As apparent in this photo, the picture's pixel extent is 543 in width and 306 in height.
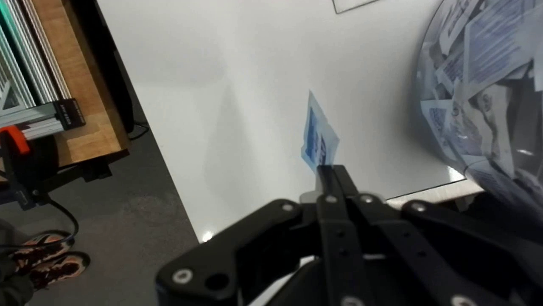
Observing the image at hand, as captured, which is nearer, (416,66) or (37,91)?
(416,66)

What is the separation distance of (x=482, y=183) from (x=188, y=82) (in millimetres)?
254

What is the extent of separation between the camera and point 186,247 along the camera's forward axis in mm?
1379

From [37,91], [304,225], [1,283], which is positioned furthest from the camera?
[1,283]

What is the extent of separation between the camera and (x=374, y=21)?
0.882 feet

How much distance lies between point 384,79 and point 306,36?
80 millimetres

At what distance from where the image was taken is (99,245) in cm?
140.3

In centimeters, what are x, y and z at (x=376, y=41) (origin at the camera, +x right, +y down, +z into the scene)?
(9.0, -9.9, 27.3)

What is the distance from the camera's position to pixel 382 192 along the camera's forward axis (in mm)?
308

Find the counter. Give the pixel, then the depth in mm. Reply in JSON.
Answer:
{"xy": [254, 76], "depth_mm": 288}

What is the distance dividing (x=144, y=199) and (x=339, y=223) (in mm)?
1358

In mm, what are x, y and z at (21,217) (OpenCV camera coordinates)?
(-1119, 279, 1383)

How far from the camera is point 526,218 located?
0.620 ft

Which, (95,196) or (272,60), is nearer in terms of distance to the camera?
(272,60)

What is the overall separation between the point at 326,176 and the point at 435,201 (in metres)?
0.207

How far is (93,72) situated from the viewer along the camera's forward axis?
1.348 ft

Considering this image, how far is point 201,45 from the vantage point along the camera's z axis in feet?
0.937

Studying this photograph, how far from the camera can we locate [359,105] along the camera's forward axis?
0.943 feet
